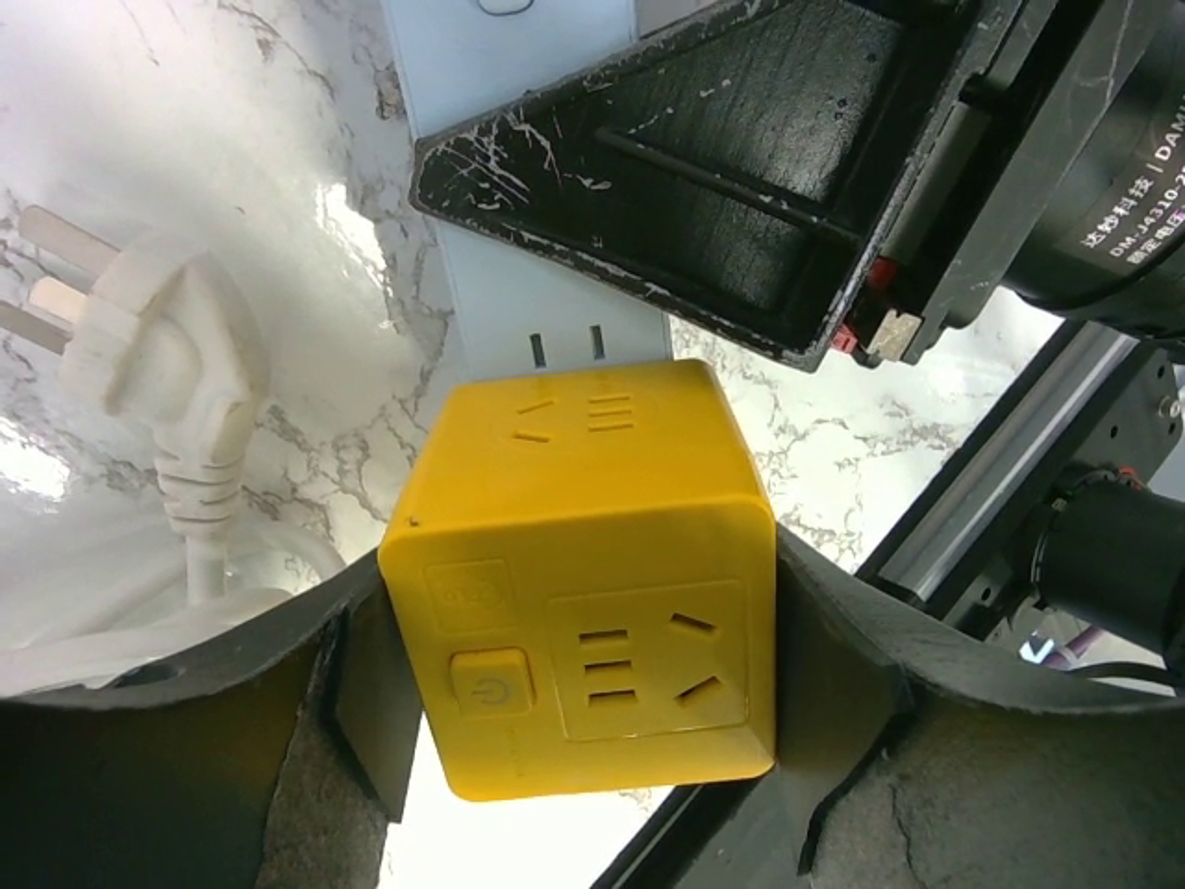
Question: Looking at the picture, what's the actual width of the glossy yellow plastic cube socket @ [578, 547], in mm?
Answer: 58 mm.

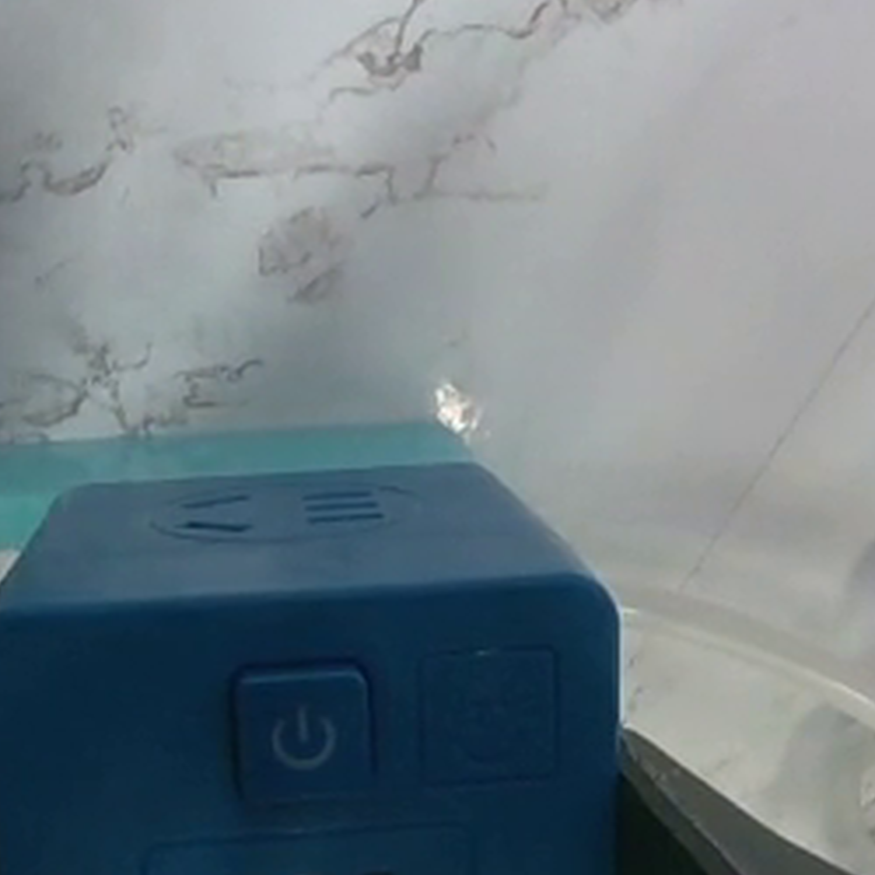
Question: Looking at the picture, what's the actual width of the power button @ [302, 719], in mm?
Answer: 12 mm.

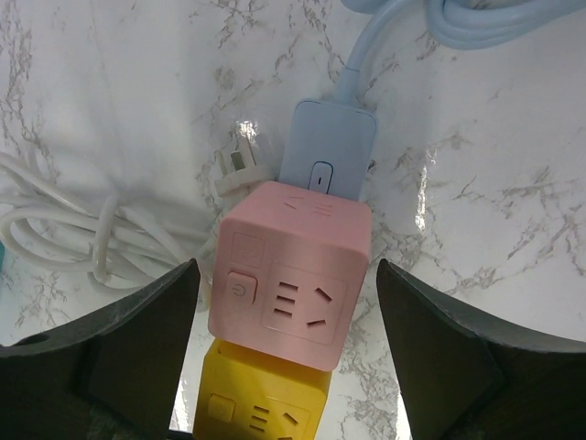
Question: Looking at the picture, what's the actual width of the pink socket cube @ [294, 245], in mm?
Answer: 58 mm.

